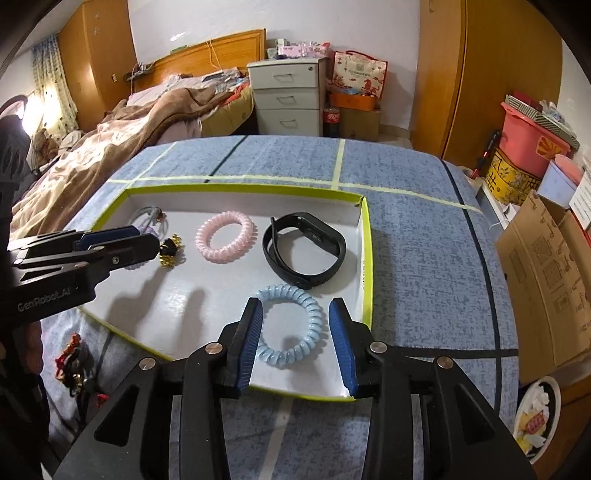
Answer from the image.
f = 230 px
**The black wristband less wide than 2.6 centimetres? True or false?**
False

**Could you tell me how far apart the white tray near (177, 310) and the black wristband near (314, 229) really are? No need to be exact. Write numbers in words.**
Twelve centimetres

**Depth of the black wristband from the viewer? No need to be exact. Write numbers in words.**
Seventeen centimetres

